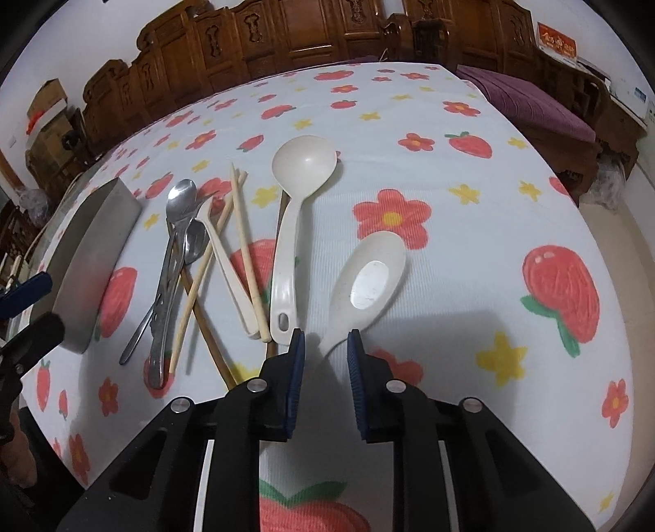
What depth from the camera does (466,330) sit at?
0.120 metres

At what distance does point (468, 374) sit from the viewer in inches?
4.25

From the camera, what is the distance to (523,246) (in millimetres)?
137

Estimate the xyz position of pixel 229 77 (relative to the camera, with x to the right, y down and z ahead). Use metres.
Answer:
(-0.485, -0.990, 0.899)

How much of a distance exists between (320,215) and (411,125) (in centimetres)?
16.6

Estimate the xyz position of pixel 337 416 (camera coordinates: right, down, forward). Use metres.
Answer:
(0.006, 0.069, 0.111)

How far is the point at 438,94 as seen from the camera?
0.278m

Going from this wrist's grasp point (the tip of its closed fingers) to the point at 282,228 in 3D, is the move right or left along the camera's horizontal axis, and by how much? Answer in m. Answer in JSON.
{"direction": "left", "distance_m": 0.028}

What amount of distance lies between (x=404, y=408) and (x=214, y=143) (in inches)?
14.58

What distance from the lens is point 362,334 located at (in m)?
0.130

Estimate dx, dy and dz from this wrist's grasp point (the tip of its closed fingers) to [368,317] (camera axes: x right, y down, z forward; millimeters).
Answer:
(21, -15, 1)

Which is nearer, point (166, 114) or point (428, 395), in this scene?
point (428, 395)

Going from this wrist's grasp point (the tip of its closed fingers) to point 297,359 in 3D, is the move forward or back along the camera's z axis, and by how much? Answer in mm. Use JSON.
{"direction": "back", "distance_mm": 33}

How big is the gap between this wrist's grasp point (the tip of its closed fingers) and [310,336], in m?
0.012

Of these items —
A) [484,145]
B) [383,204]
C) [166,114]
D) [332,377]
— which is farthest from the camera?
[166,114]

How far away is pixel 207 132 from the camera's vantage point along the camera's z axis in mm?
331

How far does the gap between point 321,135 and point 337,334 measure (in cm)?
21.5

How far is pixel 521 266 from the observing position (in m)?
0.130

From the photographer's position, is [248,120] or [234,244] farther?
[248,120]

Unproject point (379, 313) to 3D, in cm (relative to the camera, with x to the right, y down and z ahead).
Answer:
(2.9, 2.0, 13.2)

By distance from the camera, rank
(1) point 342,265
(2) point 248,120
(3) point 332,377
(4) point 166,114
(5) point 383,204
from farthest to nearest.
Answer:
1. (4) point 166,114
2. (2) point 248,120
3. (5) point 383,204
4. (1) point 342,265
5. (3) point 332,377

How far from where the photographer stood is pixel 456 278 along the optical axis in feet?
0.448

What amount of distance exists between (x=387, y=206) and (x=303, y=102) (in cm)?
26.6

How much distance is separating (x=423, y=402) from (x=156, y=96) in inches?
67.77

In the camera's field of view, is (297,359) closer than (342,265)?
Yes

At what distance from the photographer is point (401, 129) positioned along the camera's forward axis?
22.8cm

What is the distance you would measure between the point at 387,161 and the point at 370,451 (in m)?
0.215
